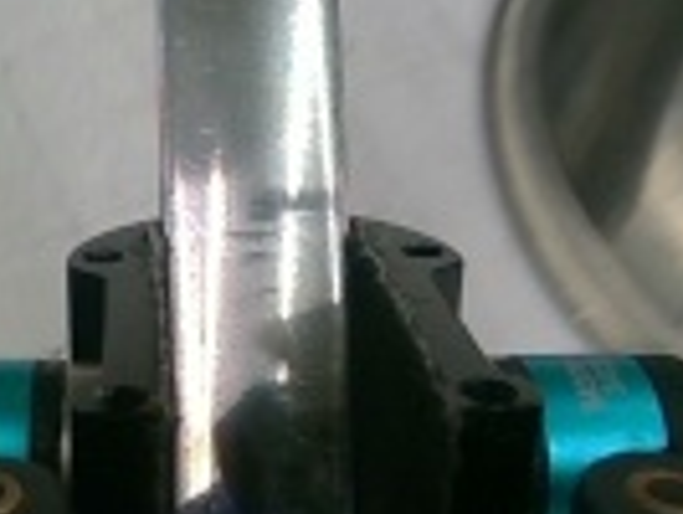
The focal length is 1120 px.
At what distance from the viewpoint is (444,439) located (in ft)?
0.252

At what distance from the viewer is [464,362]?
0.081 metres

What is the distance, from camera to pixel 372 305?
92mm

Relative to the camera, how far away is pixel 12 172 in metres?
0.188

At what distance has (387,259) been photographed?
0.096 m

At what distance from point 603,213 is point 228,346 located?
11.7 cm

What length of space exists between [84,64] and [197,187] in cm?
11.5

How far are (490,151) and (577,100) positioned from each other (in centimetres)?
1.8

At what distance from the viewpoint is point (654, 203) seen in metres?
0.196

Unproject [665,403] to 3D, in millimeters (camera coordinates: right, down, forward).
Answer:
(23, 11, 87)

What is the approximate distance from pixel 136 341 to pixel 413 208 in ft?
0.378

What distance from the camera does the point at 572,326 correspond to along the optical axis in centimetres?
18.9

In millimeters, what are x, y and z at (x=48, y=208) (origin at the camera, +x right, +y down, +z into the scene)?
(-50, -8, 185)

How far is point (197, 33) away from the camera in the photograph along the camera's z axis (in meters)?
0.098

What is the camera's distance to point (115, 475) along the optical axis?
0.074m

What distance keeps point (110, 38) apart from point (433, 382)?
14.3cm

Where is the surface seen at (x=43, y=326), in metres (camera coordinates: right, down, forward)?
(-0.048, 0.011, 0.175)
